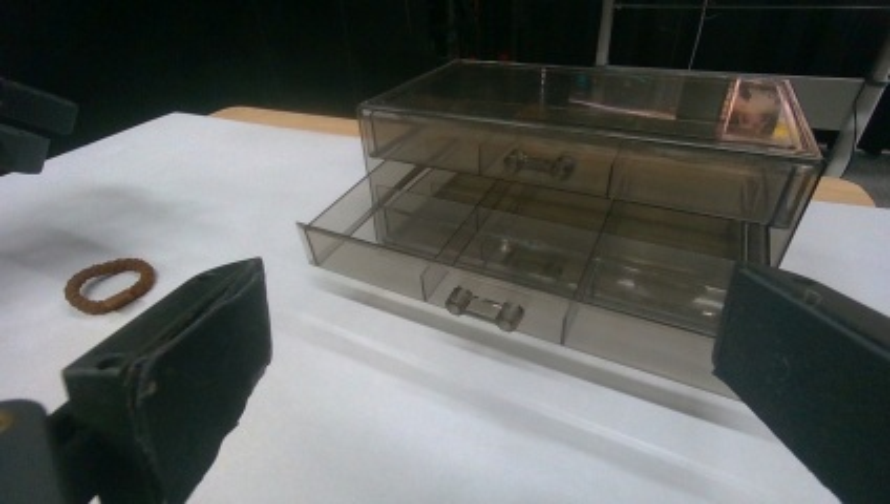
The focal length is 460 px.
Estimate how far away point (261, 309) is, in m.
0.081
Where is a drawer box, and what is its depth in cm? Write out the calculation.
Pixel: (588, 135)
Edges: (359, 118), (785, 246)
Size in pixels = sqrt((785 - 359)**2 + (246 - 118)**2) = 445 px
Actual size ~ 23.3 cm
Depth = focal length * actual size / size in pixels = 460 * 23.3 / 445 = 24.1 cm
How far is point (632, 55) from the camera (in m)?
1.755
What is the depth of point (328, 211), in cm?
26.1
